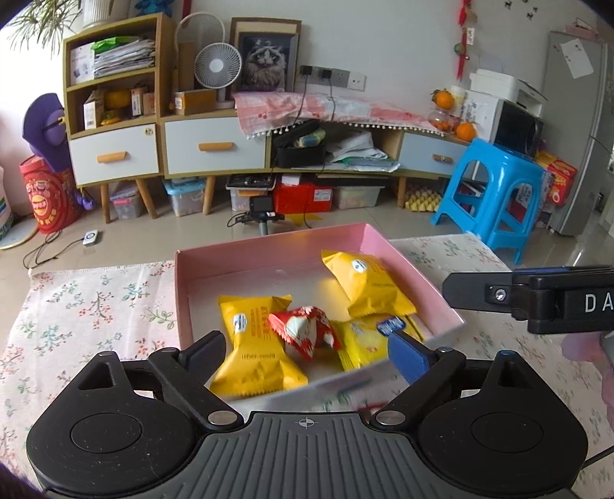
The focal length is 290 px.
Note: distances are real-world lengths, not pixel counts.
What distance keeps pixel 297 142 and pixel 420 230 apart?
0.64 metres

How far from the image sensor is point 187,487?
0.04 metres

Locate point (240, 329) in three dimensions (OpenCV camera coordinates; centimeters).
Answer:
(-5.3, 5.1, 21.9)

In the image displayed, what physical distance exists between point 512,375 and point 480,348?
9.86 inches

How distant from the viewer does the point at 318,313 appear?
23.8cm

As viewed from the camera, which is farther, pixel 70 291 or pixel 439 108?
pixel 439 108

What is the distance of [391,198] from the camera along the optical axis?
1.36 meters

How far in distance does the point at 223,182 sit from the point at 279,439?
1146 millimetres

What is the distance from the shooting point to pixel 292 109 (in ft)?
2.97

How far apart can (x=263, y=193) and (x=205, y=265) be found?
2.605ft

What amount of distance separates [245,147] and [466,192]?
109.8cm

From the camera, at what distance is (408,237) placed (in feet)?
3.68

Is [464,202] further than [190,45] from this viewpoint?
Yes

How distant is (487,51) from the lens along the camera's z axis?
1.03 meters

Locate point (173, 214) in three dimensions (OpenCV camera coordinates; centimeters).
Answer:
(-54.9, -20.7, 107.0)

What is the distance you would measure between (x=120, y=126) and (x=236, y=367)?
3.231ft

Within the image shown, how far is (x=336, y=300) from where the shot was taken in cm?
32.5

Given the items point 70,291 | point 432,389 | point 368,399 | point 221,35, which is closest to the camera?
point 432,389

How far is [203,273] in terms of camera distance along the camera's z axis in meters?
0.32

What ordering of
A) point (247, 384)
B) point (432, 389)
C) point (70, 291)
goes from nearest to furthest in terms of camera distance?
point (432, 389) < point (247, 384) < point (70, 291)

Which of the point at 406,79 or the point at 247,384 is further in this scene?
the point at 406,79

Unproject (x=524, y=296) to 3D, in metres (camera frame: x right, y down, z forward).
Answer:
(0.093, 0.013, 0.097)

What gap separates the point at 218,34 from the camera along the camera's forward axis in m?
0.81
